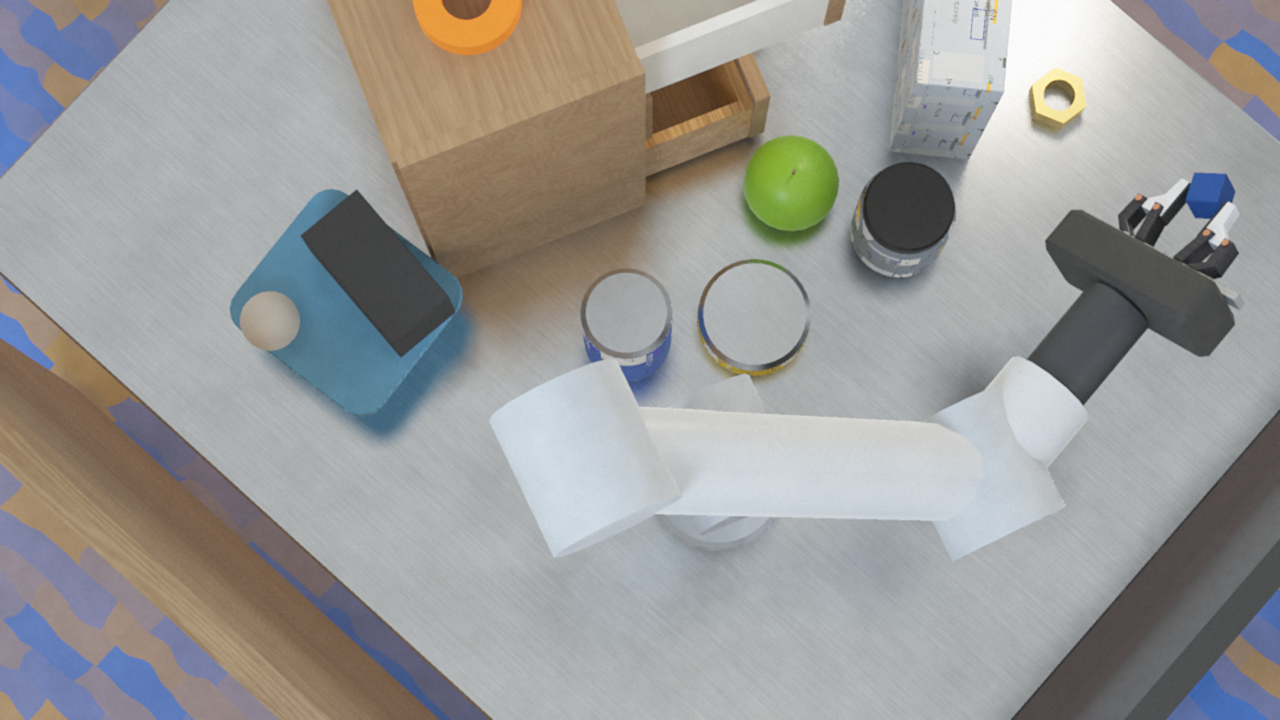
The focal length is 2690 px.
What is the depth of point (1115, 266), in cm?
166.6
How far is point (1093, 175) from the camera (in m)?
2.062
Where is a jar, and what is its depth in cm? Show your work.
Position in the image: (903, 219)
Edge pixels: (860, 197), (946, 240)
Size in pixels = sqrt((946 - 860)^2 + (240 - 197)^2) = 96 px
Physical size: about 7.0 cm
Depth = focal length * physical size / size in pixels = 2690 * 7.0 / 96 = 196.1 cm
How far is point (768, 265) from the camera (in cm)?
201.7
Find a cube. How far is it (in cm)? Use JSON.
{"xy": [1209, 193], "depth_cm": 168.0}
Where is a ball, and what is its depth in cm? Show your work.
Position in the image: (269, 321)
Edge pixels: (249, 300), (290, 341)
Size in pixels = sqrt((290 - 249)^2 + (341 - 300)^2) = 58 px
Physical size: about 4.2 cm
Depth = focal length * physical size / size in pixels = 2690 * 4.2 / 58 = 194.8 cm
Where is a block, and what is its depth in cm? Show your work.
Position in the image: (378, 273)
Edge pixels: (328, 213), (429, 333)
Size in pixels = sqrt((429 - 328)^2 + (333 - 213)^2) = 157 px
Physical size: about 11.2 cm
Depth = focal length * physical size / size in pixels = 2690 * 11.2 / 157 = 191.9 cm
